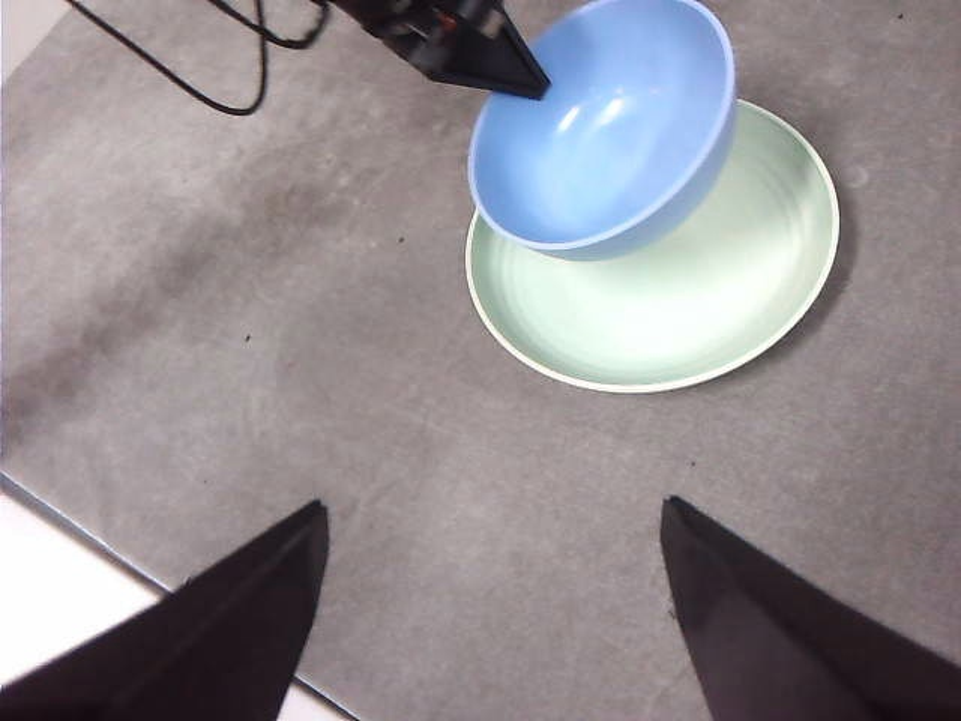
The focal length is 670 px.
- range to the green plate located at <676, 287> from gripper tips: 28.4 cm.
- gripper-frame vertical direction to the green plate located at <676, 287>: Down.
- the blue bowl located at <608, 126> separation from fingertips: 31.6 cm.
